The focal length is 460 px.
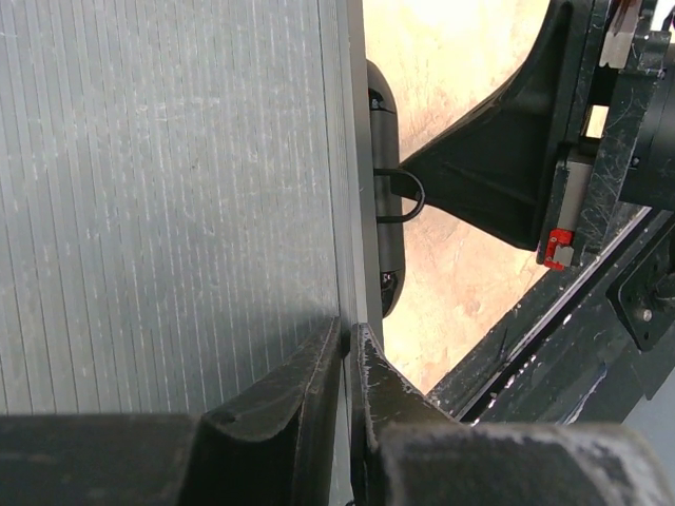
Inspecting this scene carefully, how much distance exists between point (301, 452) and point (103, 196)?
89 millimetres

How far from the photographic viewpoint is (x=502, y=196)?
0.641 feet

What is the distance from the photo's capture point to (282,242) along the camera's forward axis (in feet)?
0.47

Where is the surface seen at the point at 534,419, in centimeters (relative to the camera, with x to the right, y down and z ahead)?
(14.5, 12.2, 32.5)

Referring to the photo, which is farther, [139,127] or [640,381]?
[640,381]

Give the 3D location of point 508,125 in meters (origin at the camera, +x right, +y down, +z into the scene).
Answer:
(0.067, -0.050, 0.174)

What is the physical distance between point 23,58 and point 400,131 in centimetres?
19.6

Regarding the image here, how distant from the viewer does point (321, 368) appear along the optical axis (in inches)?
4.19

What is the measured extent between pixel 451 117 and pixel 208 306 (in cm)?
21.3

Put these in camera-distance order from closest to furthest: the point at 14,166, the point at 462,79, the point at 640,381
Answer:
the point at 14,166 → the point at 462,79 → the point at 640,381

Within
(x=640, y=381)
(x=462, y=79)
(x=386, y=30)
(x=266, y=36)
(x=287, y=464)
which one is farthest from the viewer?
(x=640, y=381)

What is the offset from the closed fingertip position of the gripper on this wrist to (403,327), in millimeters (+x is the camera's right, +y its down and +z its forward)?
(39, 21, 133)

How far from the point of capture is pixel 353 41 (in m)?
0.15

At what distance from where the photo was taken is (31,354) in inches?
4.77

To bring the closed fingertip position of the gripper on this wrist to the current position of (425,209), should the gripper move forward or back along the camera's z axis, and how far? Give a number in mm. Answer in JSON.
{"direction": "forward", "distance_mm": 135}

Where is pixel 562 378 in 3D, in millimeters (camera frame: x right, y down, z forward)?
(171, 96, 333)

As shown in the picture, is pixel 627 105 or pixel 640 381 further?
pixel 640 381

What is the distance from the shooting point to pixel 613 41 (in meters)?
0.13

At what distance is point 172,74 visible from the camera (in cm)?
13.0

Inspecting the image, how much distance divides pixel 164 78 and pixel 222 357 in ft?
0.27

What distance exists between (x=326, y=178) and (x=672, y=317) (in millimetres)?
378

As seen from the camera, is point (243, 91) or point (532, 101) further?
point (532, 101)

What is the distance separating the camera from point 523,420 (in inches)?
12.62

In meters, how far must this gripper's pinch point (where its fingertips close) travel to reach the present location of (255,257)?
0.04

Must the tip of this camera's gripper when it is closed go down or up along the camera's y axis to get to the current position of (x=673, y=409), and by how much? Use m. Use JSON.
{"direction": "down", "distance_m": 0.116}

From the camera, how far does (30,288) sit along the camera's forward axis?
0.12 m
